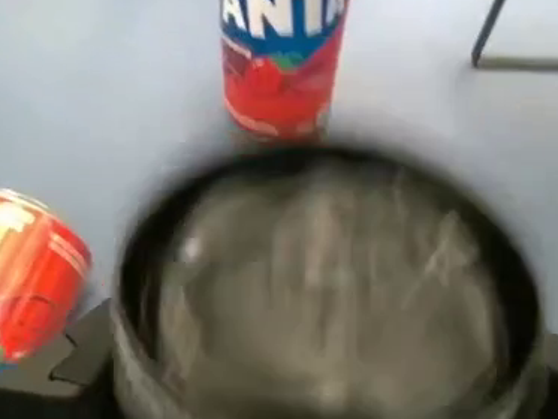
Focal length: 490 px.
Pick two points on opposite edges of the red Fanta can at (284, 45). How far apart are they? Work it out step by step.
Actual span: about 5.9 cm
Edges: (223, 45), (338, 45)
Span in pixels = 338 - 223 = 115 px
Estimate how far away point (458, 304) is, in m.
0.076
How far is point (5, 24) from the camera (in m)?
0.367
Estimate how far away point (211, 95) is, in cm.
32.1
